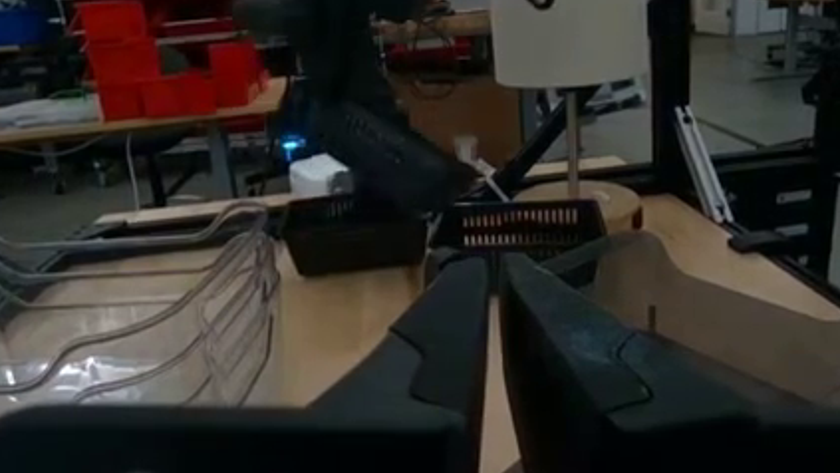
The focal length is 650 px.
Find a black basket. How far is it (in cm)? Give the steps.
Location: (348, 233)
Edge pixels: (285, 240), (423, 225)
Apparent size = √((423 - 285)² + (240 - 225)²) = 139 px
Real size ≈ 14.2 cm
Distance = focal length × real size / apparent size = 650 × 14.2 / 139 = 66.4 cm
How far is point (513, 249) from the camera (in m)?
0.677
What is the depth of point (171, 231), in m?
0.825
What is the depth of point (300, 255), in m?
0.664
